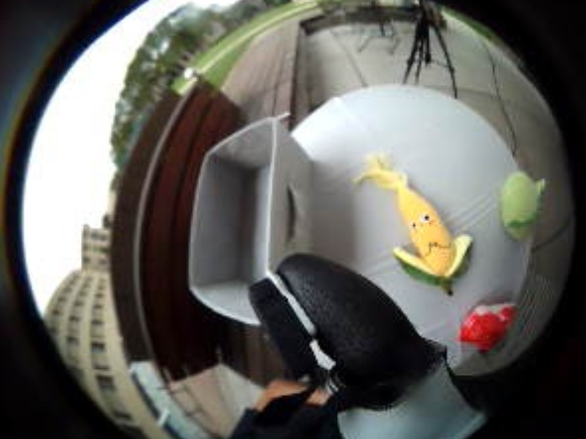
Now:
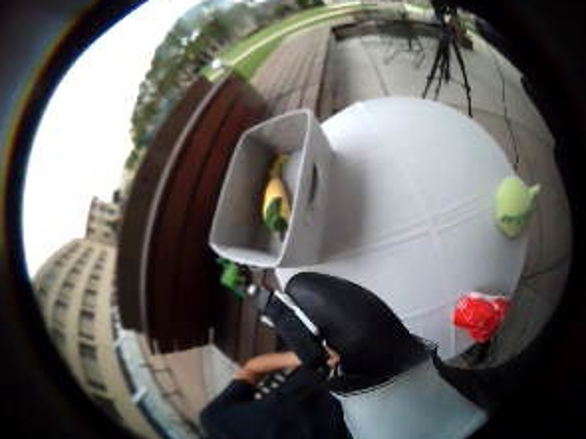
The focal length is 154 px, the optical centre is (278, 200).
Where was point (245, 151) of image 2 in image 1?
[210, 174]
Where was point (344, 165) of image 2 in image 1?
[327, 175]
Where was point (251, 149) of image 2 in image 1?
[216, 170]
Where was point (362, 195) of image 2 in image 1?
[350, 210]
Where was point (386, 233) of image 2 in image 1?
[382, 253]
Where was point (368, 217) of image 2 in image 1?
[359, 235]
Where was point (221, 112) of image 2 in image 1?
[192, 125]
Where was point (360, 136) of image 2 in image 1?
[341, 138]
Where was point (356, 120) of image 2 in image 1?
[335, 119]
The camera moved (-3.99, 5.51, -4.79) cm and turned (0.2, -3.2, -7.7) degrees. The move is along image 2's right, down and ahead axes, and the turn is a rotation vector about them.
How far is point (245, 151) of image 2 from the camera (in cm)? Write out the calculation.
Match in image 1: (210, 174)
Lens distortion: small
Corrected for the turn = (210, 174) rotated by (-0.2, 3.2, 7.7) degrees = (224, 167)
Shift in x = 224 - 245 = -21 px
Pixels from centre = 224 - 278 = -54 px
Depth = (focal length * move right - pixels from centre * move ahead) / shift = (154 * (-3.99) - (-54) * (-4.79)) / (-21) = (-614.46 - 258.66) / (-21) = -873.12 / (-21) = 41.6 cm
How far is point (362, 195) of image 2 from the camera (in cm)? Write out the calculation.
Match in image 1: (350, 210)
Lens distortion: too large to triangulate
Depth: about 34.2 cm
